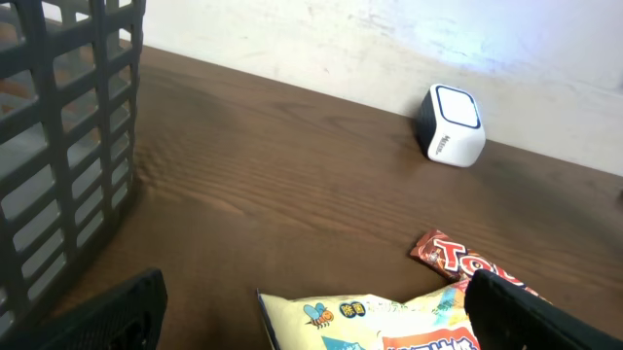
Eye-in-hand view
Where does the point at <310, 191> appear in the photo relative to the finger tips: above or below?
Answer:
above
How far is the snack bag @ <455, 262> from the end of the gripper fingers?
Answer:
26.9 centimeters
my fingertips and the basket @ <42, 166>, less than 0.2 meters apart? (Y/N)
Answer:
Y
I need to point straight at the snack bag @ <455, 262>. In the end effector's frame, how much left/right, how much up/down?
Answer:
14.3 centimeters right; 14.5 centimeters down
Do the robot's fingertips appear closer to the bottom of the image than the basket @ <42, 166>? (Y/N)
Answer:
Y
